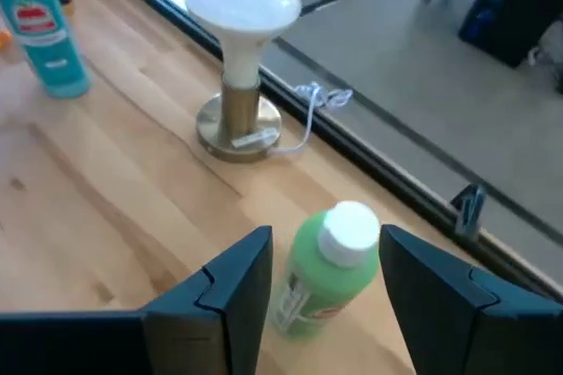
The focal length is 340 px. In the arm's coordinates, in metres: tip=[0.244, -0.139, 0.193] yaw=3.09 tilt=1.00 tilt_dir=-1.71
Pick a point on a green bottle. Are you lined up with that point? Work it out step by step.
Green bottle: pixel (329, 273)
Where the gripper would land, going straight down: (282, 357)
Error right in the image ~ 0.013 m
Error up in the image ~ 0.018 m
Image right, in the arm's axes = (cos(yaw), sin(yaw)) = (cos(3.09), sin(3.09)) = (-0.999, 0.052)
Image up, in the arm's axes = (-sin(yaw), cos(yaw)) = (-0.052, -0.999)
Move = error right * image right + error up * image up = 0.013 * (-0.999, 0.052) + 0.018 * (-0.052, -0.999) = (-0.014, -0.017) m
Goal = tip + move = (0.244, -0.139) + (-0.014, -0.017) = (0.230, -0.156) m
Distance to move = sqrt((-0.014)**2 + (-0.017)**2) = 0.022 m
Lined up (within 0.02 m)? 0.022 >= 0.02, so no
